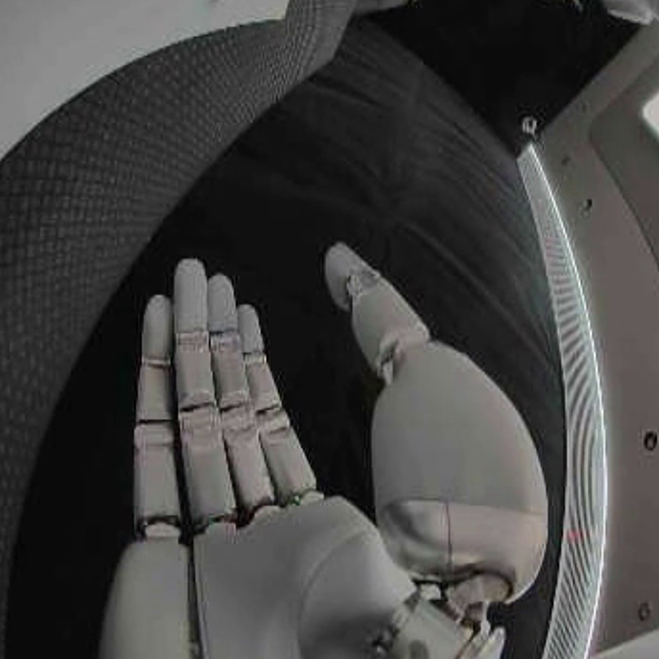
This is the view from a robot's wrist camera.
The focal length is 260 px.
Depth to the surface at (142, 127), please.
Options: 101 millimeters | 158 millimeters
158 millimeters

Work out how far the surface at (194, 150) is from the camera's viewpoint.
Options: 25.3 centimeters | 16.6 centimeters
25.3 centimeters

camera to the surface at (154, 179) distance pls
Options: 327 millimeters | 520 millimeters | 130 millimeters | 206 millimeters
206 millimeters

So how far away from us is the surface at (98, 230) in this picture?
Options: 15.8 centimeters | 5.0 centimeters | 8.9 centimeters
15.8 centimeters

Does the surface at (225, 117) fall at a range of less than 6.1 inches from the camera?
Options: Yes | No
No

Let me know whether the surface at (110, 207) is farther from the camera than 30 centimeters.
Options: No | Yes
No

